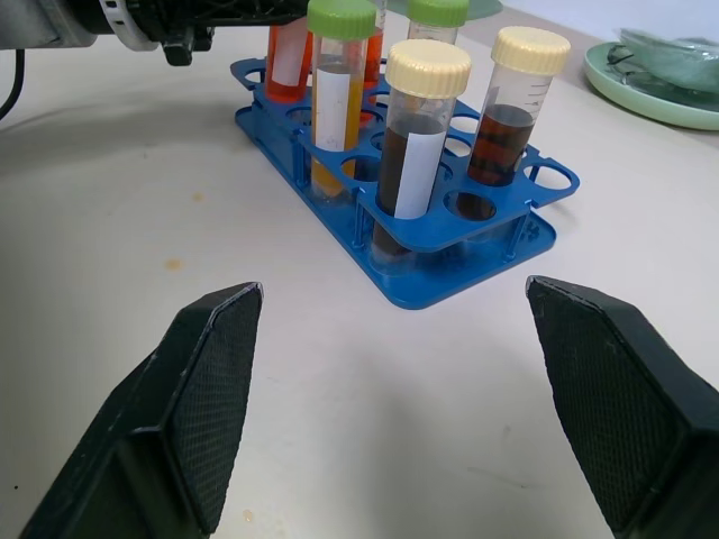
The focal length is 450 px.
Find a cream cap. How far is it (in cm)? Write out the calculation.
Location: (425, 67)
Edges: (388, 62), (469, 76)
Apparent size = sqrt((469 - 388)^2 + (76 - 62)^2) = 82 px
Physical size: about 3.4 cm
Depth = focal length * physical size / apparent size = 450 * 3.4 / 82 = 18.7 cm
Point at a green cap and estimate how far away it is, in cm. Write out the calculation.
Location: (338, 19)
Edges: (308, 20), (374, 20)
Apparent size = 374 - 308 = 66 px
Physical size: about 3.3 cm
Depth = focal length * physical size / apparent size = 450 * 3.3 / 66 = 22.5 cm
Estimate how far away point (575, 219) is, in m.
0.298
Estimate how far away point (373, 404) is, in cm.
19.2
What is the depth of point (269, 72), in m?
0.301
